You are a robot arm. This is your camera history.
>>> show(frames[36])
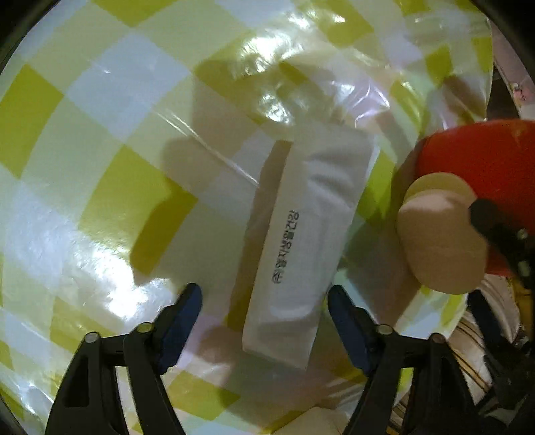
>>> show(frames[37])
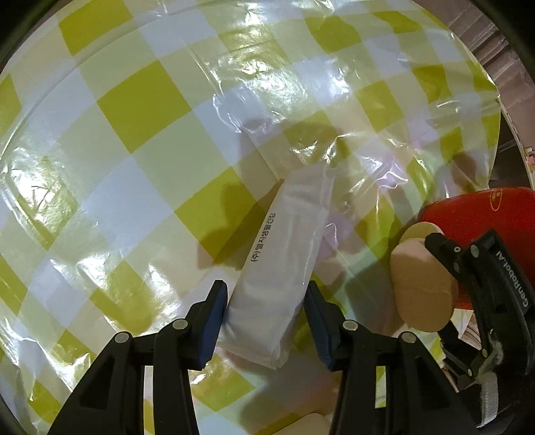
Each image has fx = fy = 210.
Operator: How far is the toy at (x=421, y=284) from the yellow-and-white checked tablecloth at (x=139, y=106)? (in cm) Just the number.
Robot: 27.2
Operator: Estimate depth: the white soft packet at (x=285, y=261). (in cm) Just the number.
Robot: 11.1
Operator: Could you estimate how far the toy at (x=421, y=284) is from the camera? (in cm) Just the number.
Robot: 14.0
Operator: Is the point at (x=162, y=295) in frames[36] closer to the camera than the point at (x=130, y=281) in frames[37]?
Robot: yep
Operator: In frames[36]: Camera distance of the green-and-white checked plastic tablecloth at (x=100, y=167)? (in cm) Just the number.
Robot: 8.2
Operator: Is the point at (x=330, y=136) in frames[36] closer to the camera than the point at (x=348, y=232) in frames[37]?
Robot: yep
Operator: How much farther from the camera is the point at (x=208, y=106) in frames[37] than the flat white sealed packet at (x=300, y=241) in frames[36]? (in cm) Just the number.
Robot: 3.7
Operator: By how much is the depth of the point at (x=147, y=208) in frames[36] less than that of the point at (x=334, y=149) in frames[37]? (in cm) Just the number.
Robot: 8.3
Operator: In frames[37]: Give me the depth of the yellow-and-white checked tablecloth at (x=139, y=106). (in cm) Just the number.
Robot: 11.1
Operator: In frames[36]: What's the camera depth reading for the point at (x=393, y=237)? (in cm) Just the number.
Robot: 13.6
